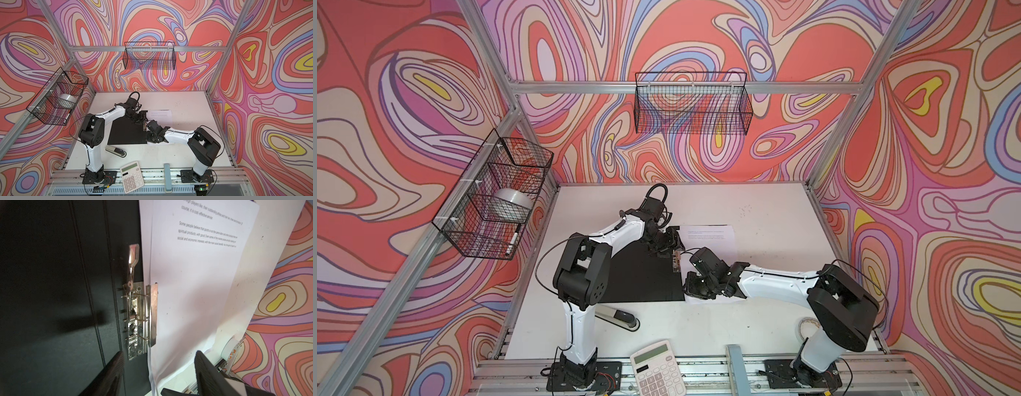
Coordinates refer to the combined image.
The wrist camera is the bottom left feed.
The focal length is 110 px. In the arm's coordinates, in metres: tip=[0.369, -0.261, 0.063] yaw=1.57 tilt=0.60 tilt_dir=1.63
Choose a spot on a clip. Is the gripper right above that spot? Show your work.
Clip: pixel (141, 315)
Going straight down, the gripper lands at: (133, 327)
Gap right in the image ≈ 0.009 m
Gap up in the image ≈ 0.015 m
Image right, in the arm's axes = (cos(yaw), sin(yaw)) = (cos(1.57), sin(1.57)) = (0.001, 1.000)
Image up, in the arm's axes = (-sin(yaw), cos(yaw)) = (-1.000, 0.001)
Move = gap right × image right + gap up × image up = 0.009 × (0.001, 1.000) + 0.015 × (-1.000, 0.001) = (-0.015, 0.009) m
Target = tip + move = (0.369, -0.261) + (-0.015, 0.009) = (0.354, -0.252) m
Length of the move = √((-0.015)² + 0.009²) = 0.017 m
Lined up (within 0.02 m)? 0.017 < 0.02, so yes
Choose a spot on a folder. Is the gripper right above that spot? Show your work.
Folder: pixel (58, 285)
Going straight down, the gripper lands at: (133, 327)
Gap right in the image ≈ -0.051 m
Gap up in the image ≈ 0.060 m
Image right, in the arm's axes = (cos(yaw), sin(yaw)) = (cos(1.57), sin(1.57)) = (0.001, 1.000)
Image up, in the arm's axes = (-sin(yaw), cos(yaw)) = (-1.000, 0.001)
Move = gap right × image right + gap up × image up = -0.051 × (0.001, 1.000) + 0.060 × (-1.000, 0.001) = (-0.060, -0.051) m
Target = tip + move = (0.369, -0.261) + (-0.060, -0.051) = (0.309, -0.312) m
Length of the move = √((-0.060)² + (-0.051)²) = 0.079 m
Lined up (within 0.02 m)? 0.079 ≥ 0.02, so no
